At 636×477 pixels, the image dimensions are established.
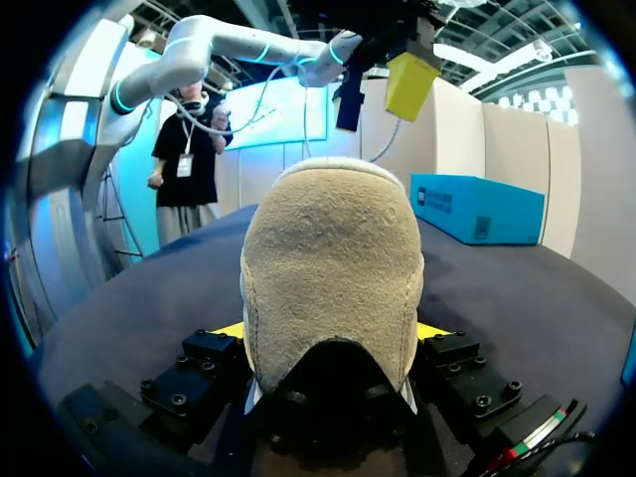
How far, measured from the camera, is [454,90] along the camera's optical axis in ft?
4.231

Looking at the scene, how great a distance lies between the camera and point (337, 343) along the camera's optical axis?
0.067 m

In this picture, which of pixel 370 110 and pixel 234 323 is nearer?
pixel 234 323

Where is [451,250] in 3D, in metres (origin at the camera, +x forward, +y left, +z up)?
(0.338, -0.219, -0.011)

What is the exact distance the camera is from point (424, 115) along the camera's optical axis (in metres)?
1.387

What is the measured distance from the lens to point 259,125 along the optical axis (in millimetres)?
1572

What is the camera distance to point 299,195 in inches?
3.10

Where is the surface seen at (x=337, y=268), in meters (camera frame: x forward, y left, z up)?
(0.076, -0.002, -0.009)

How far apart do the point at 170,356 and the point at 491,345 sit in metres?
0.261

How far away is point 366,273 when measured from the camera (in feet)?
0.252

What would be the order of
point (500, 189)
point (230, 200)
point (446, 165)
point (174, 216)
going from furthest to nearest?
point (230, 200)
point (446, 165)
point (174, 216)
point (500, 189)

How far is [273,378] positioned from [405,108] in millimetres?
146

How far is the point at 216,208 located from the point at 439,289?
1199 millimetres

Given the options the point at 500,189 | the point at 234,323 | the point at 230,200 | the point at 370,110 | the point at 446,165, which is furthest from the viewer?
the point at 230,200

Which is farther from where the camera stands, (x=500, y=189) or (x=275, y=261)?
(x=500, y=189)

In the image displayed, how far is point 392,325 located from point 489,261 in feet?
1.060

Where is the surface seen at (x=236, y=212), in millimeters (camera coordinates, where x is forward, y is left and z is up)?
(706, 351, 119)

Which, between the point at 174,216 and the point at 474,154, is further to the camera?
the point at 474,154

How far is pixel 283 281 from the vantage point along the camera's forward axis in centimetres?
7.7

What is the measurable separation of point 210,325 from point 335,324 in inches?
5.68

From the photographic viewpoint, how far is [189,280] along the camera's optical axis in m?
0.226

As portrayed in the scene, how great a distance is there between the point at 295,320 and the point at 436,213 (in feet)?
1.713

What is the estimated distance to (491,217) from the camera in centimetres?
34.7
